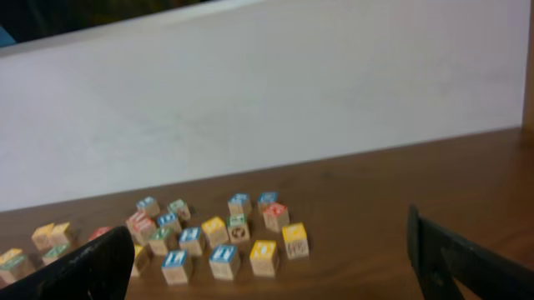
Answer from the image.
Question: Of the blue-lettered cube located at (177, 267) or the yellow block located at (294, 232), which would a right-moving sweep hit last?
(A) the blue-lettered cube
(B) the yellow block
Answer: B

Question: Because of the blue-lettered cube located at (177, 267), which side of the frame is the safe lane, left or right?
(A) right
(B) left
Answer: A

